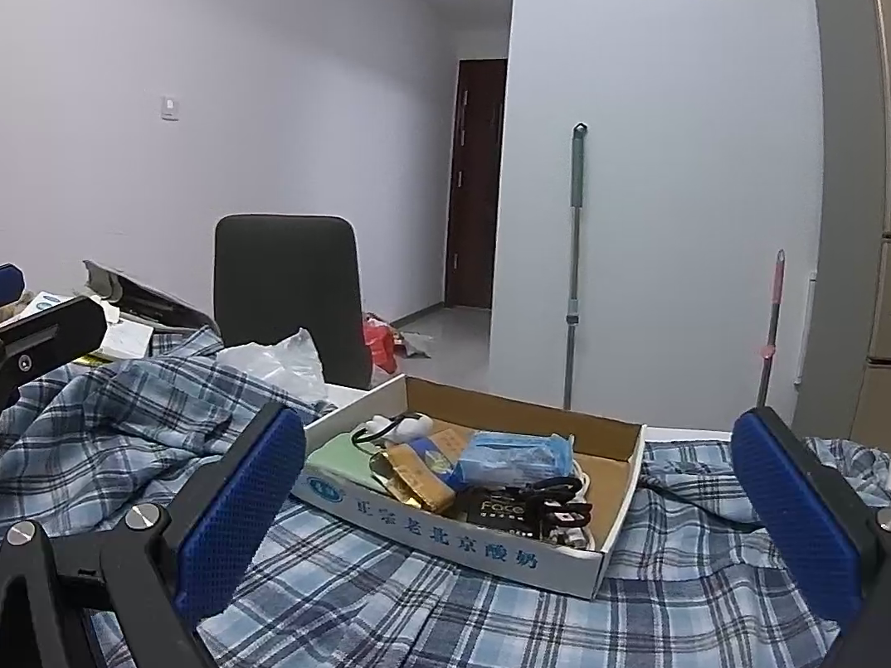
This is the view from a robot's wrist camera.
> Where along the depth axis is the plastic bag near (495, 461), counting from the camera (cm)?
32.9 cm from the camera.
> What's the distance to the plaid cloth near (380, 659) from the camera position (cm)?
Its depth is about 18.9 cm.
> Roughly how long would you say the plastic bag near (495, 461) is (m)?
around 0.080 m
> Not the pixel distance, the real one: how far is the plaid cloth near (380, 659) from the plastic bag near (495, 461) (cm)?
~16.2 cm
